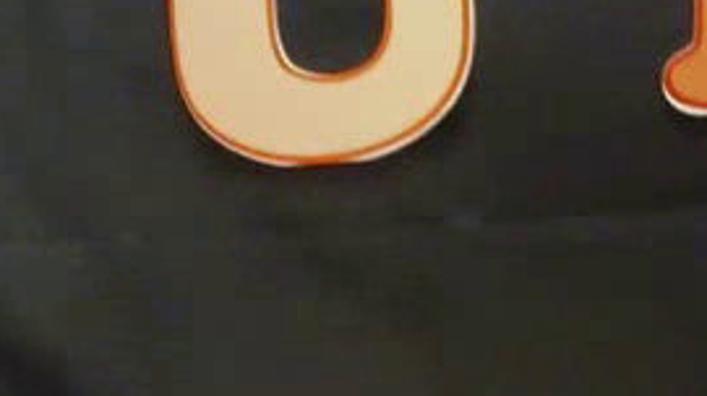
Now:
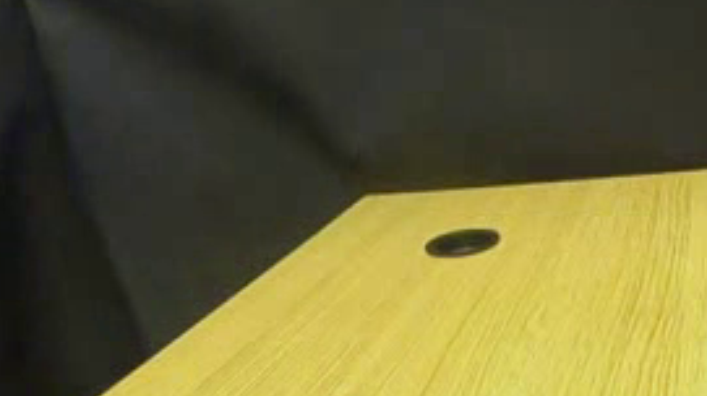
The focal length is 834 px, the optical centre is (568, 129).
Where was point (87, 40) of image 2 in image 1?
out of view
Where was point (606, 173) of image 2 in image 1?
out of view
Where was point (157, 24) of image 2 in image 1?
[0, 356]
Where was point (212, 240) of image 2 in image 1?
out of view
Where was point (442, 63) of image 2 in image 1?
out of view
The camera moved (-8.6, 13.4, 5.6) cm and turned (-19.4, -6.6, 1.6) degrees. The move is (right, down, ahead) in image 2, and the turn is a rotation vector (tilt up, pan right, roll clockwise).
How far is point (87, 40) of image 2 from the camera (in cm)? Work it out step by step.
In image 1: out of view, so can't triangulate
Estimated depth ~ 69.4 cm
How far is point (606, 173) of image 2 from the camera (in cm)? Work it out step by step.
In image 1: out of view, so can't triangulate
Estimated depth ~ 74.1 cm
